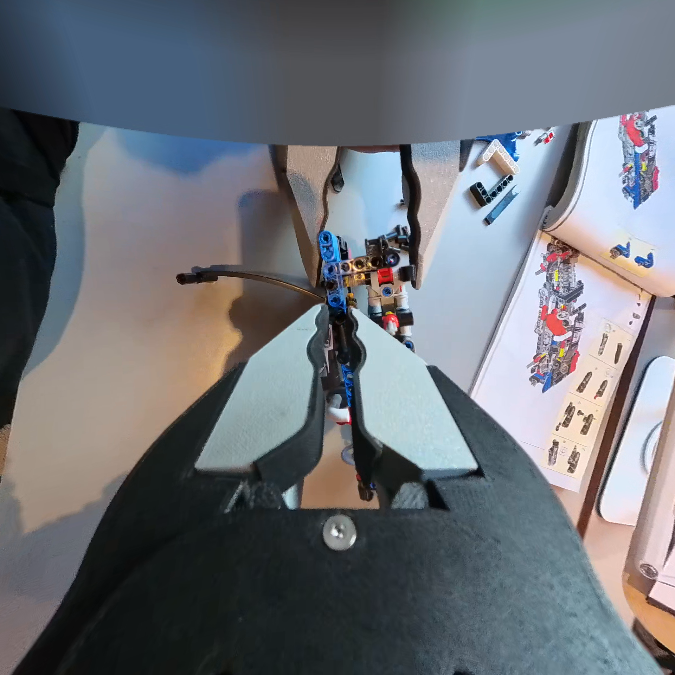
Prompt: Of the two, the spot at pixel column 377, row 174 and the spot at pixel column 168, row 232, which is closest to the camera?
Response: The spot at pixel column 168, row 232 is the nearer one.

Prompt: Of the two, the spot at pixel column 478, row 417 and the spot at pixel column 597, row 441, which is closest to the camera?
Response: The spot at pixel column 478, row 417 is the nearer one.

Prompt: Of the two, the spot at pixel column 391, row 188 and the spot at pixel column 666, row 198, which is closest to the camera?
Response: The spot at pixel column 391, row 188 is the nearer one.

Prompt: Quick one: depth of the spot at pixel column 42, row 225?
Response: I'd estimate 167 millimeters.

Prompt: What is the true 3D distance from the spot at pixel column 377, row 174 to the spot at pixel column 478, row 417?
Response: About 232 millimeters, straight-line.

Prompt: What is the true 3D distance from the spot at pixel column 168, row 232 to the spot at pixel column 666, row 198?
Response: About 497 millimeters apart.

